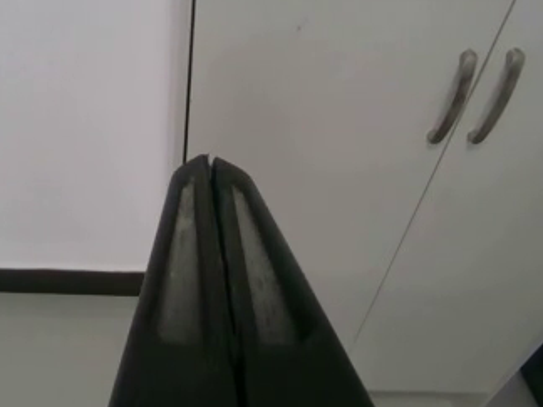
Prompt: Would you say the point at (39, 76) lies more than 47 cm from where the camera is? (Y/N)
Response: Y.

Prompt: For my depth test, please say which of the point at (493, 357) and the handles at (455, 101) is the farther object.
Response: The point at (493, 357) is the farther one.

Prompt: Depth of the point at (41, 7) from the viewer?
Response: The depth is 61.7 cm.

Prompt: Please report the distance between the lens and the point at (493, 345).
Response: It's about 75.9 cm away.

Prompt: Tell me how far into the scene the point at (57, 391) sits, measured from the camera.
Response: Somewhere near 84.8 cm.

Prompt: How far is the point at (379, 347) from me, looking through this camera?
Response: It's 74.3 cm away.

